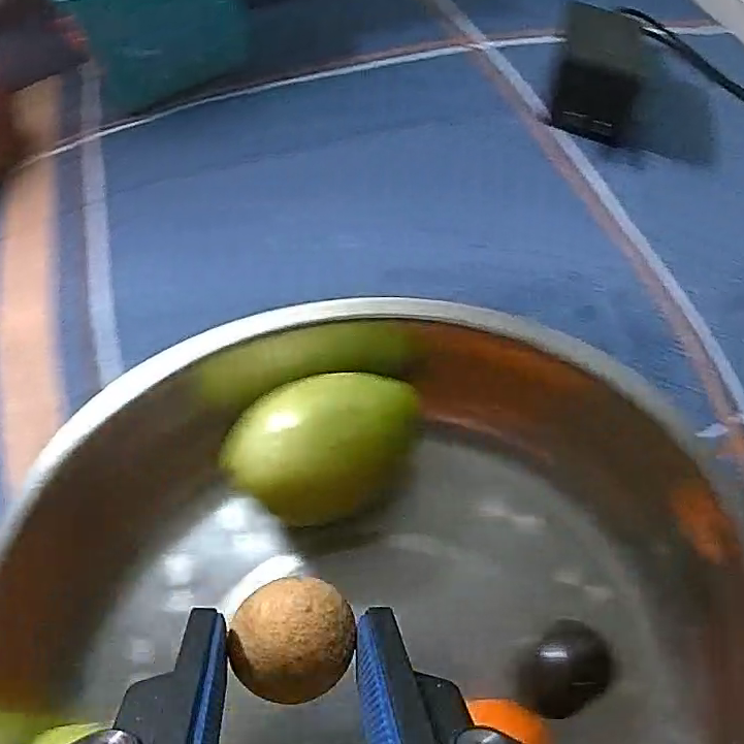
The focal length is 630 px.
To sit at the horizontal centre of the frame, the steel bowl at x=553, y=493 should move left.
The brown round fruit at x=295, y=628 is the target; the vertical direction the steel bowl at x=553, y=493 needs to travel in the image is down.
From the camera's view, relative to the steel bowl at x=553, y=493, the brown round fruit at x=295, y=628 is on the left.
To place the black charger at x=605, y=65 at the brown round fruit at x=295, y=628, the robot would have to move it horizontally to the left in the image.
In this photo, the way the black charger must go, left or right, to reach the green fruit at x=318, y=447 is left.
the depth move for the brown round fruit at x=295, y=628 to reach the steel bowl at x=553, y=493, relative to the camera, is farther
